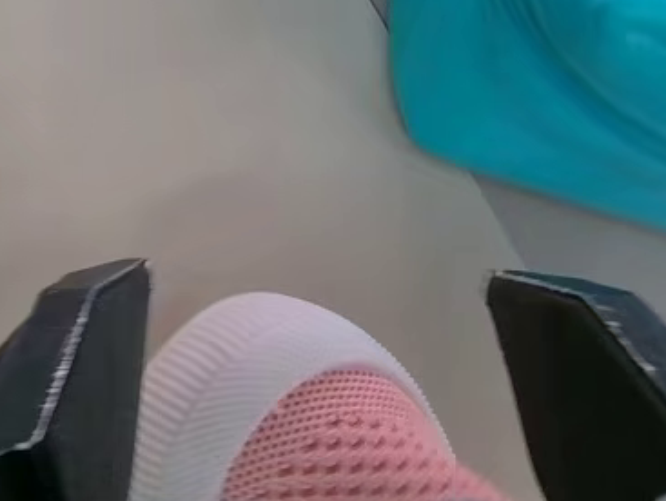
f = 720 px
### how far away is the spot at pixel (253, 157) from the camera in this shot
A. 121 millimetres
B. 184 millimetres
B

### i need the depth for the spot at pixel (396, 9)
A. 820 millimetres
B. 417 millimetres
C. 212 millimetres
C

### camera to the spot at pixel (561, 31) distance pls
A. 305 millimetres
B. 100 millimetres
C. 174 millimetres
C

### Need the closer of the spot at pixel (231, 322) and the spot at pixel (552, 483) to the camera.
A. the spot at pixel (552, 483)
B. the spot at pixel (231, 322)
A

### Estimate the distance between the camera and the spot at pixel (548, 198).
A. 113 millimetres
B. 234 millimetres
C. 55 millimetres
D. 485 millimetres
B

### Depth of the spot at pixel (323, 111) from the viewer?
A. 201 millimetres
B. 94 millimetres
A

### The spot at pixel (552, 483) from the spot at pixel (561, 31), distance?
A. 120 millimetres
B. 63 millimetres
A

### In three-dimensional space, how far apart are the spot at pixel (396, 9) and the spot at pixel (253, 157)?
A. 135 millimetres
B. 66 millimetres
B

